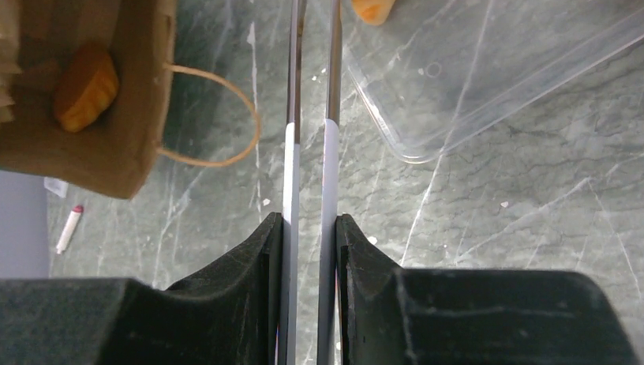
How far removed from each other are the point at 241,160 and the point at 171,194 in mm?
122

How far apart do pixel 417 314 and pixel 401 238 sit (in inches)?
9.03

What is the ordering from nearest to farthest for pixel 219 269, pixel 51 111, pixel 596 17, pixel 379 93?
pixel 219 269, pixel 596 17, pixel 379 93, pixel 51 111

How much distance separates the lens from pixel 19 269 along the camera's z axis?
22.99 inches

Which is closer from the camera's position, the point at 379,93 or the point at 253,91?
the point at 379,93

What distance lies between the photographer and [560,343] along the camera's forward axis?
0.097 feet

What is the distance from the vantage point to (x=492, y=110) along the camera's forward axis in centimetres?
22.0

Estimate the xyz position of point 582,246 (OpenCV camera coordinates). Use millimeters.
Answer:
(151, 37, 195)

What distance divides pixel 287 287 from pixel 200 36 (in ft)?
1.120

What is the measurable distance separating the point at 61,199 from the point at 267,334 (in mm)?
631

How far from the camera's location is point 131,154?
0.331 meters

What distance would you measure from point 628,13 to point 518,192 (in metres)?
0.112

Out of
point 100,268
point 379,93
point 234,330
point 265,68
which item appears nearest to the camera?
point 234,330

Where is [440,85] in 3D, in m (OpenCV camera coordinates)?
(0.083, -0.068, 0.238)

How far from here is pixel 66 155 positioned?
319mm

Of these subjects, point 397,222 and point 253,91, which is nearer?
point 397,222

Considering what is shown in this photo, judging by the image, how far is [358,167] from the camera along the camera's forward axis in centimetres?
27.4

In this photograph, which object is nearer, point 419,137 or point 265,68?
point 419,137

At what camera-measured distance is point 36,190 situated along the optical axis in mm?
606

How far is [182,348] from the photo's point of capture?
49 mm

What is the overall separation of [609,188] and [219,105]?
0.332m

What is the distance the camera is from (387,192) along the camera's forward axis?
0.856ft

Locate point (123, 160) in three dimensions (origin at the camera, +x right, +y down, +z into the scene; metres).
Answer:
(-0.192, -0.021, 0.332)
